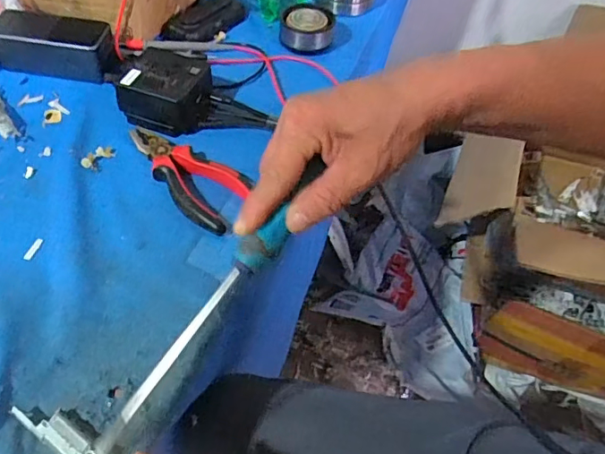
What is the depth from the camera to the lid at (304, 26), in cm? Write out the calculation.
Edges: (280, 26), (335, 26)
Real size across the line of sight ≈ 7.0 cm
Size in the image = 335 - 280 = 55 px
Focal length ≈ 520 px
Depth = focal length × real size / size in the image = 520 × 7.0 / 55 = 66.2 cm
